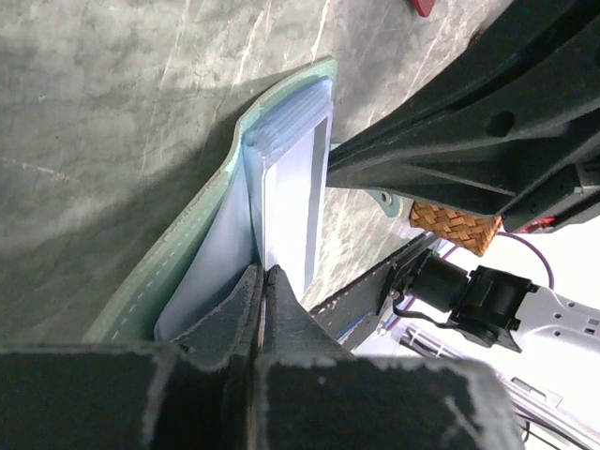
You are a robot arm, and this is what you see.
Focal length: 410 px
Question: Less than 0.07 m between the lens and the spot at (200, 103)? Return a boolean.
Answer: false

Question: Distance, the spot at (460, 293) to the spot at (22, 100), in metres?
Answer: 0.496 m

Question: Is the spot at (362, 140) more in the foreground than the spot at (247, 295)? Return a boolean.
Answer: false

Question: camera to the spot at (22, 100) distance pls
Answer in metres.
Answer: 0.084 m

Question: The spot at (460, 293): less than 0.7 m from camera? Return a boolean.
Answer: true

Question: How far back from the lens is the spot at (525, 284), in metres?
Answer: 0.460 m

